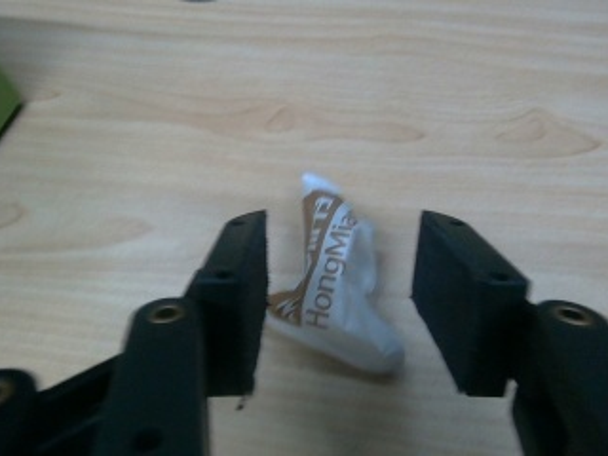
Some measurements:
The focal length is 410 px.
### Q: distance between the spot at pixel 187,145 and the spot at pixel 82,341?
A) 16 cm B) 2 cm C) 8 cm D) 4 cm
C

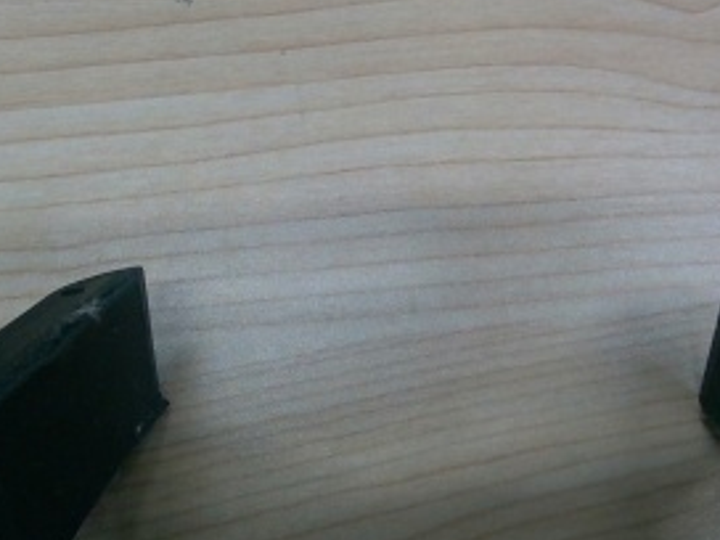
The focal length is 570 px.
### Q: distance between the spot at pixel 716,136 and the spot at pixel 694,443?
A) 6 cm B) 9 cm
A

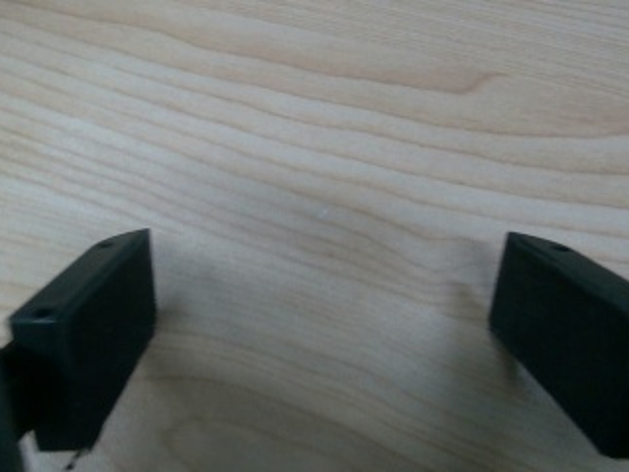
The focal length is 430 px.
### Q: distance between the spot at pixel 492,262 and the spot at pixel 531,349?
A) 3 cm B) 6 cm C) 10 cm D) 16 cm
A

